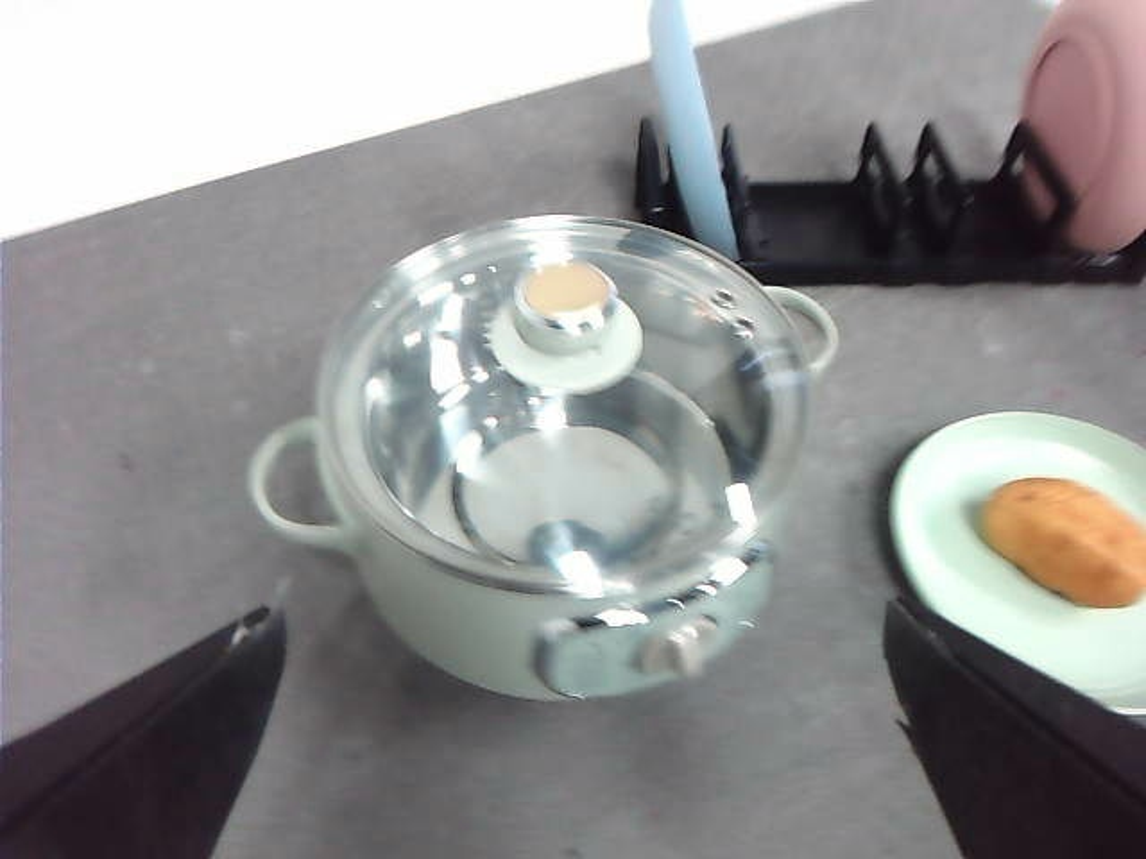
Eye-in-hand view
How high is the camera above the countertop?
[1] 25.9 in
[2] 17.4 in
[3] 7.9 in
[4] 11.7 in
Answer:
2
